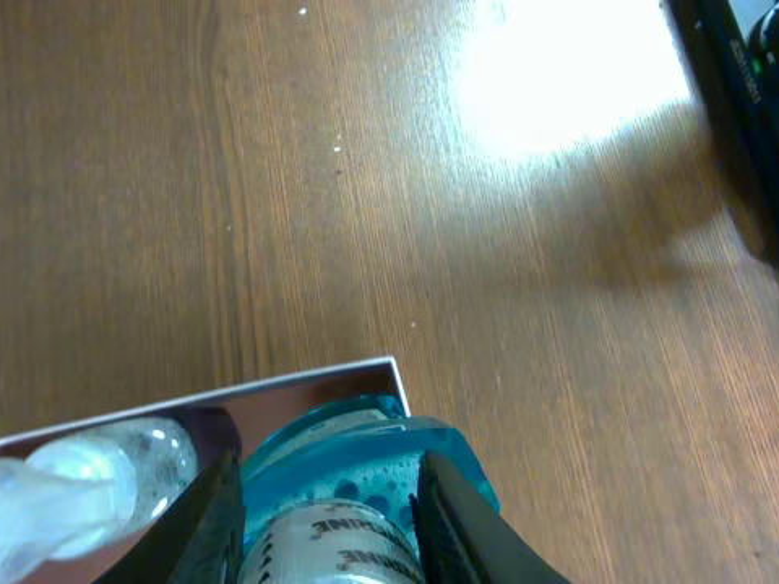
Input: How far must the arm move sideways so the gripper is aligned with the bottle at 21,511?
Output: 90 millimeters to the left
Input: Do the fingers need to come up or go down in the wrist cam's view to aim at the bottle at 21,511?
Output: Down
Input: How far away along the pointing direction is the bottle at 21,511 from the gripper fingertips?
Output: Approximately 37 millimeters
